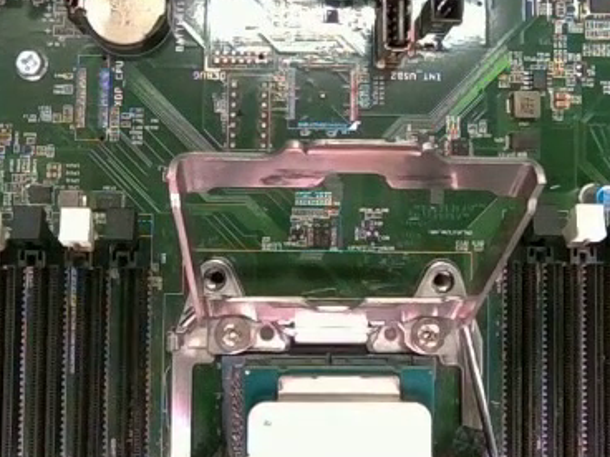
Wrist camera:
The hinged load plate @ (348, 163) lies at roughly 16.3 centimeters from the camera.
In this image, the depth of pixel (362, 134) is roughly 16.5 centimeters.
The range from the camera to pixel (605, 30) is 16.7 centimeters.
The distance from the camera to pixel (342, 305) is 16.2 centimeters.
